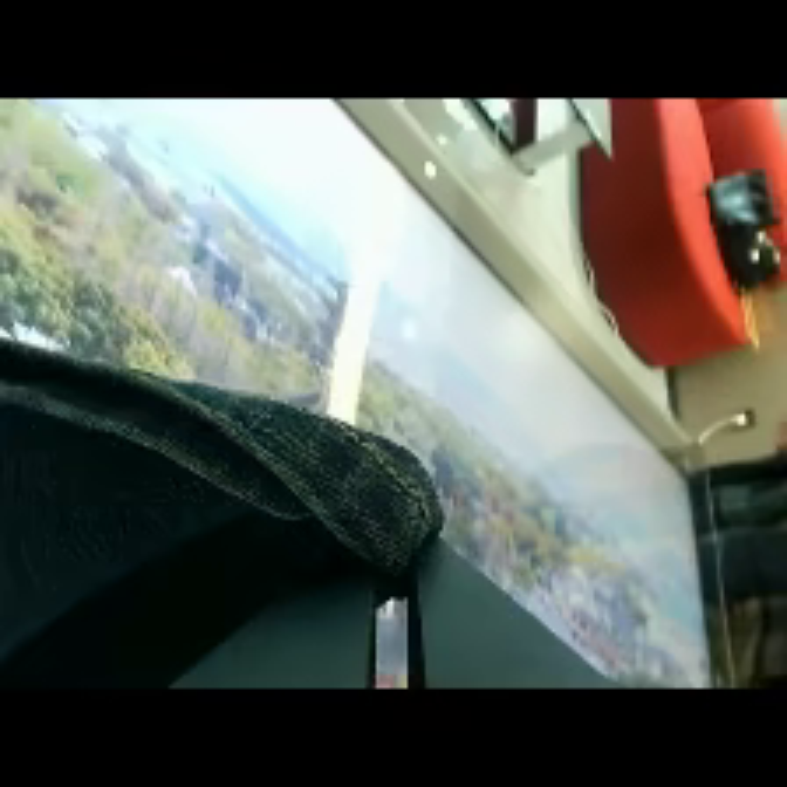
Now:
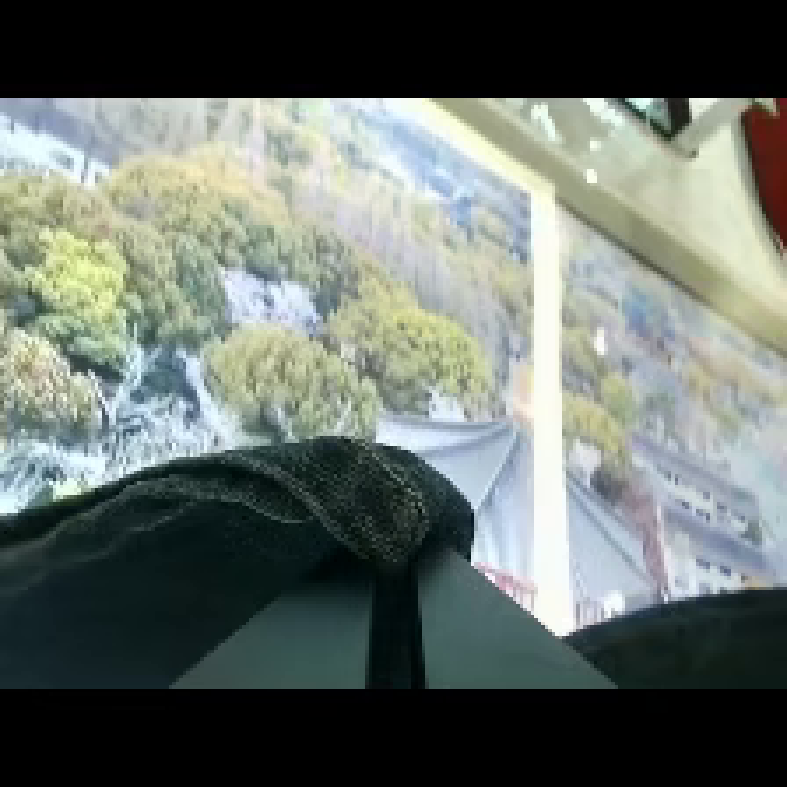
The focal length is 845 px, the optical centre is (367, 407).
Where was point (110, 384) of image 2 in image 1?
out of view
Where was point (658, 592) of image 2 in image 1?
hidden
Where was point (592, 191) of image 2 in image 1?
[430, 175]
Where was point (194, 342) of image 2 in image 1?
out of view
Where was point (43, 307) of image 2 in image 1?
out of view
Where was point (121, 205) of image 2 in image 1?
out of view
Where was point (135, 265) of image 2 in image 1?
out of view
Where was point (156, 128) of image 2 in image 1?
out of view
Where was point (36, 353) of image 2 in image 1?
out of view
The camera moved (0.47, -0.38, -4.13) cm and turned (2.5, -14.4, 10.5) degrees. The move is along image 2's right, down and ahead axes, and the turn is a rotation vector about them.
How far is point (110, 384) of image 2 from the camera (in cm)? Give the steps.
Same point in image 1: out of view, so can't triangulate
Depth: about 49.2 cm
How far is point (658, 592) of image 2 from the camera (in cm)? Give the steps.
Same point in image 1: hidden, so can't triangulate
Depth: about 67.1 cm
